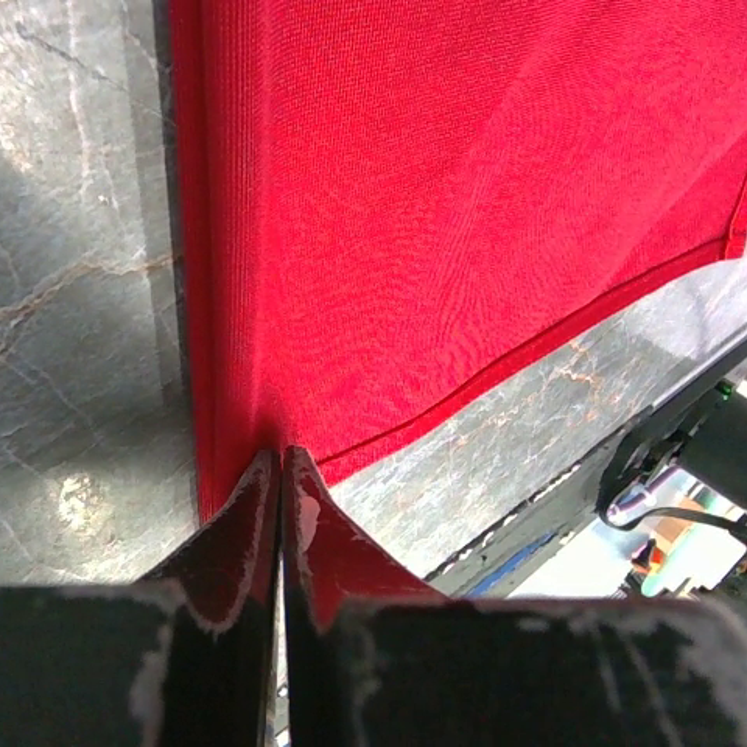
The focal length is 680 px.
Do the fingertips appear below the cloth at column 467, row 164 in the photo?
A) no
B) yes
B

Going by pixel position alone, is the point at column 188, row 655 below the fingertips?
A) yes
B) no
A

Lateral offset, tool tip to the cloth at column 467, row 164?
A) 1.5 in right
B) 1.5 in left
A

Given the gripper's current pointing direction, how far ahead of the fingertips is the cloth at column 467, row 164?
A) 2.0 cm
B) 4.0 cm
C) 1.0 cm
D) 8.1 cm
B

